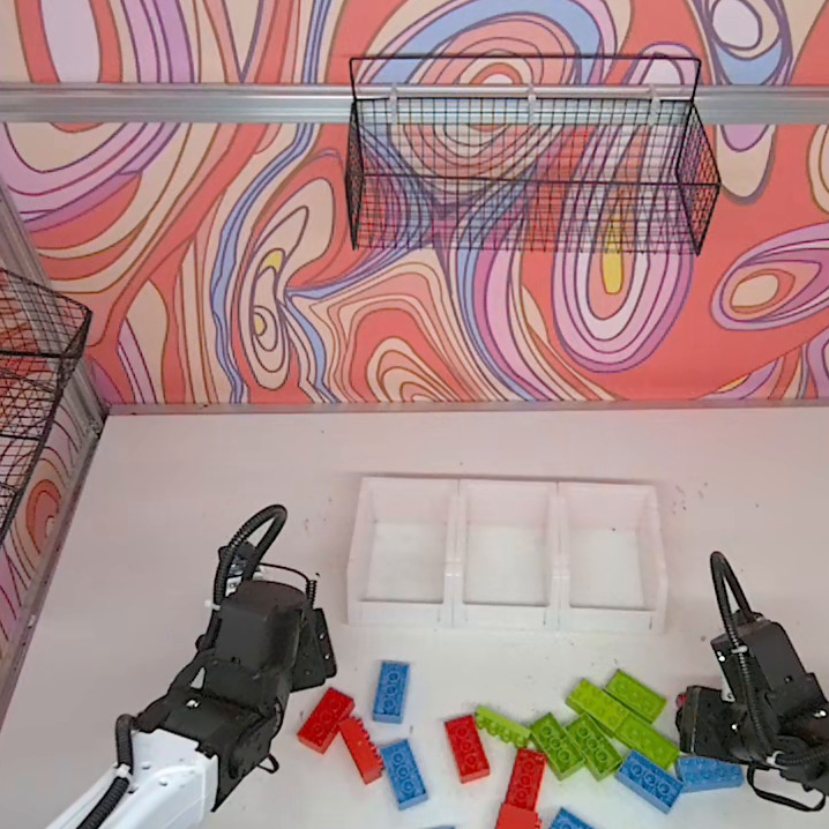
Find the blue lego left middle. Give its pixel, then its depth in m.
(409, 785), 0.861 m
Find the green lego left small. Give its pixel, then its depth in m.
(515, 736), 0.896 m
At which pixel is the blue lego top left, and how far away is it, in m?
(393, 682), 0.943 m
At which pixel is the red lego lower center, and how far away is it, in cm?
(521, 813), 84.2 cm
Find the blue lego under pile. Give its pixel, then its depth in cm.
(651, 783), 86.8 cm
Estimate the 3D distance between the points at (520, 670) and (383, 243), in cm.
56.4
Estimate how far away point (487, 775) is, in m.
0.883
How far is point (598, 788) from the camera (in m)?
0.883
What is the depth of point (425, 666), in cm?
97.2
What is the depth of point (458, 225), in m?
1.075
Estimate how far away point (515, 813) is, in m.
0.845
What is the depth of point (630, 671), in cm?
96.8
